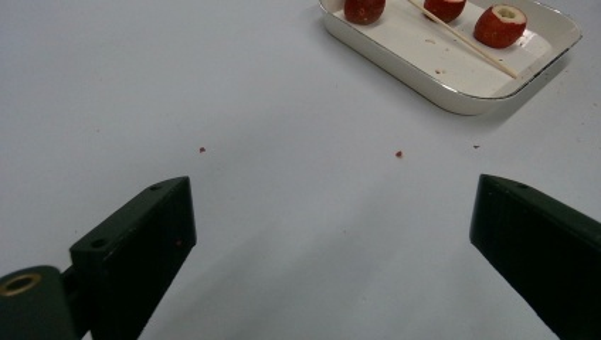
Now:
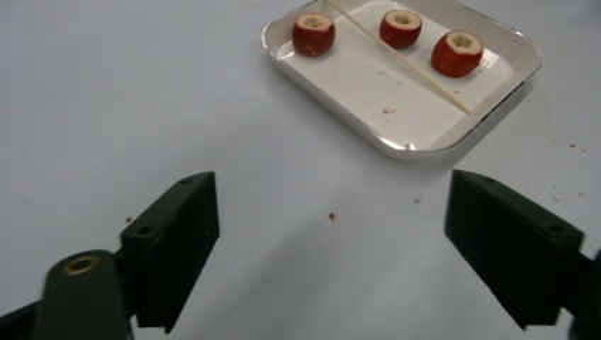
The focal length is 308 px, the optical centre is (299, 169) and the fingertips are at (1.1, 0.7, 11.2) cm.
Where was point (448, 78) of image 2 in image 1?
[491, 48]
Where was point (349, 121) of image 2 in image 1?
[408, 73]
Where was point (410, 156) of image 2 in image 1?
[469, 104]
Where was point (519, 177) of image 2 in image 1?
[568, 132]
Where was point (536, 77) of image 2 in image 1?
[572, 51]
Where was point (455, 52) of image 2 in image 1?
[502, 21]
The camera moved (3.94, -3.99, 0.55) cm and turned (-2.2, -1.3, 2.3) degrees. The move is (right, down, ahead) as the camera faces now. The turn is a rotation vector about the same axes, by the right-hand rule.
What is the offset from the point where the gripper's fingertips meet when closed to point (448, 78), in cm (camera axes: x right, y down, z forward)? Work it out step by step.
Match in image 1: (491, 48)
Lens distortion: small
Without the rotation = (491, 48) rotated by (2.2, 1.3, -2.3) degrees = (499, 24)
Shift in y = 24 - 78 = -54 px
Pixels from centre = 24 - 169 = -145 px
Depth = (focal length · move down - pixels from centre · move ahead) / shift = (308 · (-3.99) - (-145) · 0.55) / (-54) = (-1228.92 - (-79.75)) / (-54) = -1149.17 / (-54) = 21.3 cm
Right of the camera = (x - centre x) · depth / focal length = (448 - 299) · 21.3 / 308 = 10.3 cm
Down from the camera = (y - centre y) · depth / focal length = (78 - 169) · 21.3 / 308 = -6.3 cm
From the fingertips = (right, down, depth) - fingertips = (10.3, -6.3, 21.3) - (1.1, 0.7, 11.2) = (9.2, -7.0, 10.1) cm
Between the fingers? no
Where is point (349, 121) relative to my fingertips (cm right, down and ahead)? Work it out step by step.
Match in image 1: (408, 73)
Lens distortion: small
Without the rotation = (408, 73) rotated by (2.2, 1.3, -2.3) degrees = (413, 54)
Shift in y = 54 - 121 = -67 px
Pixels from centre = 54 - 169 = -115 px
Depth = (focal length · move down - pixels from centre · move ahead) / shift = (308 · (-3.99) - (-115) · 0.55) / (-67) = (-1228.92 - (-63.25)) / (-67) = -1165.67 / (-67) = 17.4 cm
Right of the camera = (x - centre x) · depth / focal length = (349 - 299) · 17.4 / 308 = 2.8 cm
Down from the camera = (y - centre y) · depth / focal length = (121 - 169) · 17.4 / 308 = -2.7 cm
From the fingertips = (right, down, depth) - fingertips = (2.8, -2.7, 17.4) - (1.1, 0.7, 11.2) = (1.7, -3.4, 6.2) cm
Between the fingers? no
